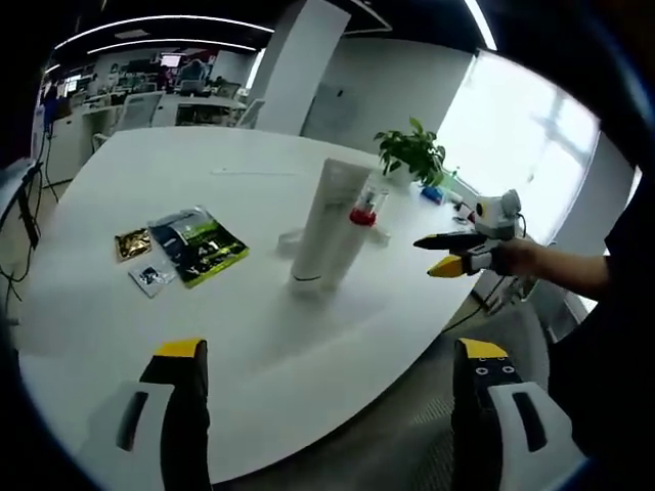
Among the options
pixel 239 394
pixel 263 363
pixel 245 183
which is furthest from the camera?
pixel 245 183

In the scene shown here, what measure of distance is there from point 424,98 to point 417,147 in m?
1.948

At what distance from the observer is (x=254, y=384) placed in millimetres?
177

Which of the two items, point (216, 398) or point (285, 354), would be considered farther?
point (285, 354)

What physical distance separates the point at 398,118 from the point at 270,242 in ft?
9.165

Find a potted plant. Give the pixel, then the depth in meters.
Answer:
[409, 155], 0.921 meters

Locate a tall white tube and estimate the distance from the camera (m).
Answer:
(322, 219), 0.223 m

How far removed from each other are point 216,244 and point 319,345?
21.1cm

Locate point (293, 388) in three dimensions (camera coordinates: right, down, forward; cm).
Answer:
(-4.0, 15.1, 19.0)

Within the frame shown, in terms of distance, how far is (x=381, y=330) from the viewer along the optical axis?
0.294 meters

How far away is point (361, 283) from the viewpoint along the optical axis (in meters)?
0.362

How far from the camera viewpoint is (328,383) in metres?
0.207

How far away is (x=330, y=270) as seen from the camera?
0.981ft

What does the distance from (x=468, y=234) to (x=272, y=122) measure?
297.3 cm

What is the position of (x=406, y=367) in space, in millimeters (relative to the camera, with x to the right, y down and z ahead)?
(105, 171, 254)

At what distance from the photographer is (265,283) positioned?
0.945 feet

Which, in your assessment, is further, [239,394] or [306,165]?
[306,165]

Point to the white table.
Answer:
[124,338]

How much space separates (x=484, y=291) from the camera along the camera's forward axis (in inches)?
76.63

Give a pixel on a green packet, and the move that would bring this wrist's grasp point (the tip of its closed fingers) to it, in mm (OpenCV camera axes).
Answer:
[192,251], offset (-200, -42, 146)

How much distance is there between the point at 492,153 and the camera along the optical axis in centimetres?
168.8
